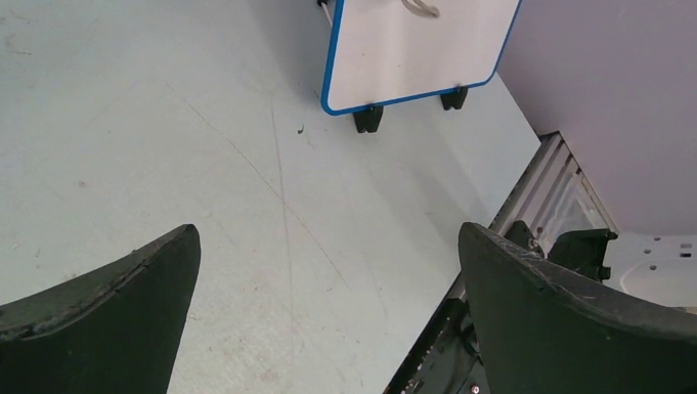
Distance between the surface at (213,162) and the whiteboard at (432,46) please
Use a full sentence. The 3D distance between the surface at (213,162) and the whiteboard at (432,46) comes to 27.2 centimeters.
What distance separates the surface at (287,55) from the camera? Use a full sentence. From where the picture was taken, the surface at (287,55) is about 45.3 centimeters away.
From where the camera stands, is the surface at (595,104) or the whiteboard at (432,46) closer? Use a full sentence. Between the surface at (595,104) and the whiteboard at (432,46), the one more in the foreground is the whiteboard at (432,46).
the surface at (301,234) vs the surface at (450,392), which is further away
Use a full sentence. In this photo, of the surface at (301,234) and the surface at (450,392), the more distant one is the surface at (450,392).
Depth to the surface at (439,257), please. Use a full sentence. The camera is separated from the surface at (439,257) by 52.4 centimeters.
